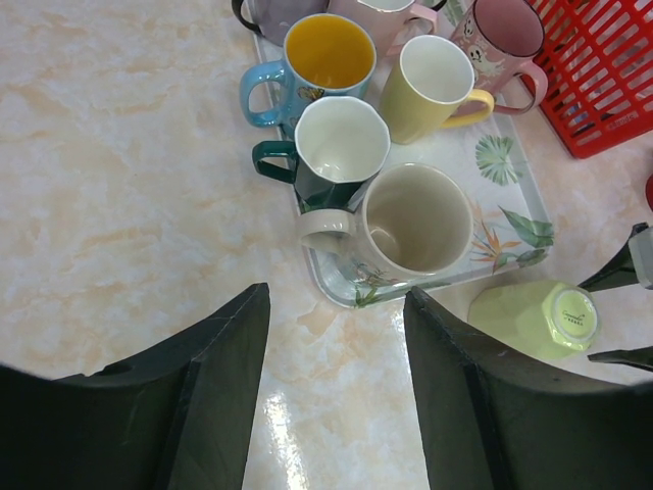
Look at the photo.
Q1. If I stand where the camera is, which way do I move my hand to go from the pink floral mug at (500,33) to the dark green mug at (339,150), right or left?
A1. Left

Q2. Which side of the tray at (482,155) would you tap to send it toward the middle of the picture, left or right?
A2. Right

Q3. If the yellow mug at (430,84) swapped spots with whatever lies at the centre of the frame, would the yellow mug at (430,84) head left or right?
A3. Left

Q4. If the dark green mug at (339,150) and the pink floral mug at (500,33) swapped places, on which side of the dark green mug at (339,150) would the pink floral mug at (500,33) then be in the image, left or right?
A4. Left

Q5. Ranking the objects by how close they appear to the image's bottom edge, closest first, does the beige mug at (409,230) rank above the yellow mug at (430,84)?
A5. Yes

